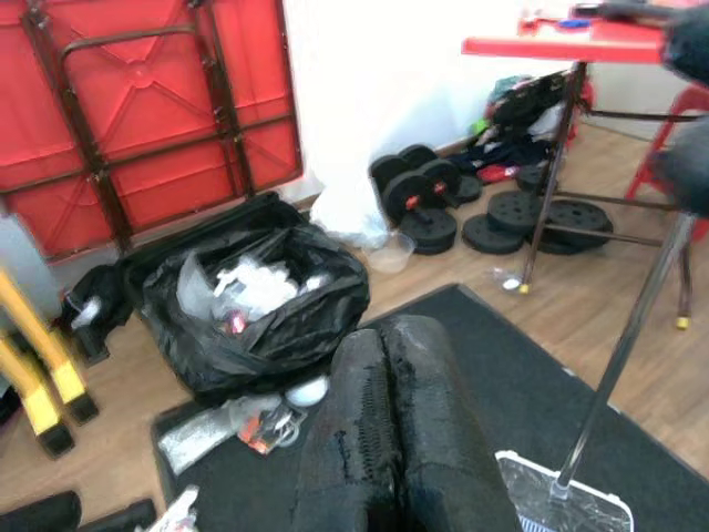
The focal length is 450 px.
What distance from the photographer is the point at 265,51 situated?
4.183 feet

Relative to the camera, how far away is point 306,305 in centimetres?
101.5

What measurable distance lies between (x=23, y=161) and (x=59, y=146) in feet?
0.27

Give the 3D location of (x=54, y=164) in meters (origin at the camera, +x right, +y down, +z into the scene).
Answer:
(-0.742, -0.244, 1.100)

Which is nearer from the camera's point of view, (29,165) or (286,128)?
(29,165)

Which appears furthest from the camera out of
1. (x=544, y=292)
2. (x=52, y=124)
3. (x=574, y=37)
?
(x=544, y=292)

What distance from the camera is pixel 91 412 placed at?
1.04 metres

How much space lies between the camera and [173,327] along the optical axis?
3.007 feet

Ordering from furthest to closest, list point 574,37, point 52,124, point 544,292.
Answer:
point 544,292
point 52,124
point 574,37

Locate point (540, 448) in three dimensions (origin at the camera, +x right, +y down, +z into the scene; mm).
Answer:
(380, 385, 943)

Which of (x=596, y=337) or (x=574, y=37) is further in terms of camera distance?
(x=596, y=337)

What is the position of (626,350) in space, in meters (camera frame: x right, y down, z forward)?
(0.373, 0.120, 0.628)

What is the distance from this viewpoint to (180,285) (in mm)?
967

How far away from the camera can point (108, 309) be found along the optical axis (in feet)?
4.09

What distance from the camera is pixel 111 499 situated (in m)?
0.90

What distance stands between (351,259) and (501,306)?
0.48 metres

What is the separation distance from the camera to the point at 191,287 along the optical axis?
100.3 centimetres

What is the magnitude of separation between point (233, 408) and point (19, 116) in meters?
0.82

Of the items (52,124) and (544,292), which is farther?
(544,292)

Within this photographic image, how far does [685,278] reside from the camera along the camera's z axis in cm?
123.6

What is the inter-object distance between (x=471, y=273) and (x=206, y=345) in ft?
2.77

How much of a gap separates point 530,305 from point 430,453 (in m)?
1.32

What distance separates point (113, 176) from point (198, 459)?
751mm
